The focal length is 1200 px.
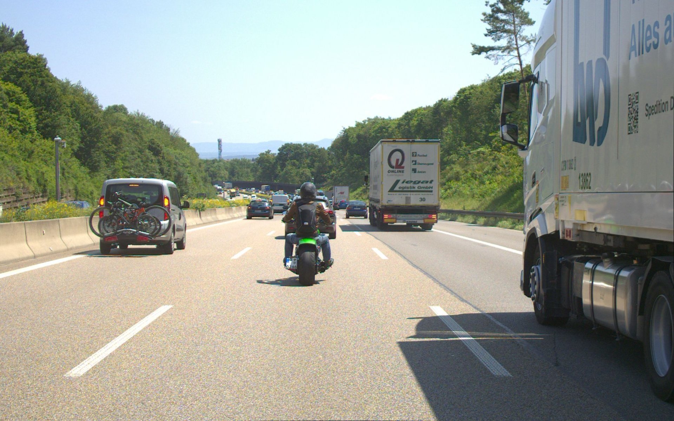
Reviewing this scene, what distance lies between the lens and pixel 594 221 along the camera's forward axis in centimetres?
1100

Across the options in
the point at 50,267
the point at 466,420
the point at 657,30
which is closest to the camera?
the point at 466,420

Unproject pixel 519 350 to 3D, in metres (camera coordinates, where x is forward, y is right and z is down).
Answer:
(11.49, 1.76, 1.37)

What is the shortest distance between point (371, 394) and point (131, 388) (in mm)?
1851

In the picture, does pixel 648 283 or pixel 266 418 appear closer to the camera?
pixel 266 418

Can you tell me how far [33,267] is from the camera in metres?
23.2

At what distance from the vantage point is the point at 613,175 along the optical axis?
1020cm

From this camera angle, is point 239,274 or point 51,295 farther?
point 239,274

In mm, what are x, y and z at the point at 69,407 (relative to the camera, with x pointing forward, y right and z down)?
(8305, -1832, 1382)

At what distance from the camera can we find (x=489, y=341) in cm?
1221

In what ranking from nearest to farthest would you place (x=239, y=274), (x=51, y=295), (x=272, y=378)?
(x=272, y=378), (x=51, y=295), (x=239, y=274)

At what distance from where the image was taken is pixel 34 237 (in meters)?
26.5

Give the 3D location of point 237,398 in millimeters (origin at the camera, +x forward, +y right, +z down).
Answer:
(8750, -707, 1386)

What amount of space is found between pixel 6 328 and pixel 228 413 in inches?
218

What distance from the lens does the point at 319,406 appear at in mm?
8483

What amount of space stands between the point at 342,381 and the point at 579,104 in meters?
4.06

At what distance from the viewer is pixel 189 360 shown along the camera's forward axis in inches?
422

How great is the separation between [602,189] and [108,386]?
4596 mm

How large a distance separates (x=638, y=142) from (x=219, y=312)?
22.9ft

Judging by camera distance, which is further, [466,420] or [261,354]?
[261,354]

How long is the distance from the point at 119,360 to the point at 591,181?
15.1 feet

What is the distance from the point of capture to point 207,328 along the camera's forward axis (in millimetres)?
13106

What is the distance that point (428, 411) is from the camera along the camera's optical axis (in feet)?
27.3
